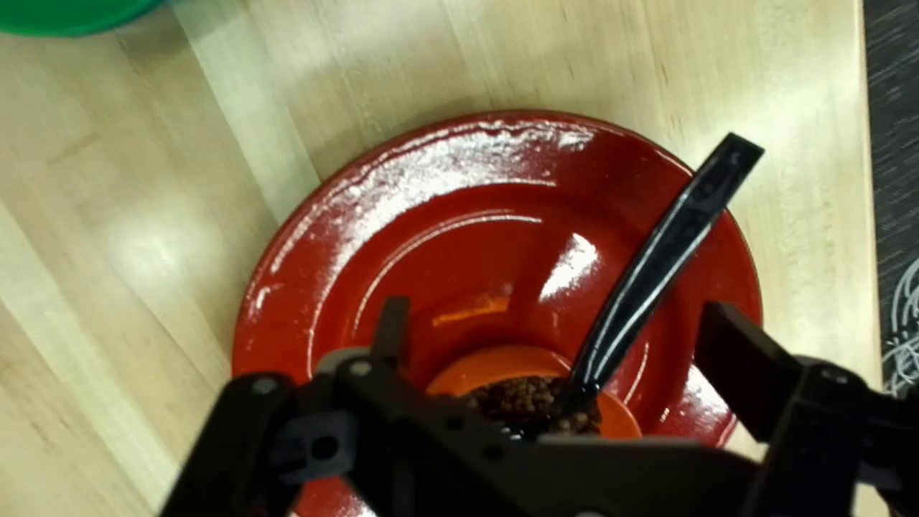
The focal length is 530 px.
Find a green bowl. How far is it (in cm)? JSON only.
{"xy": [62, 22], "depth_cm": 16.4}
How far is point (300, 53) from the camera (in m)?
0.224
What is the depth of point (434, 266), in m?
0.257
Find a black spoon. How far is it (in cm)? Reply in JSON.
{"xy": [700, 203], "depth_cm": 19.5}
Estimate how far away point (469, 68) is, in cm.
23.2
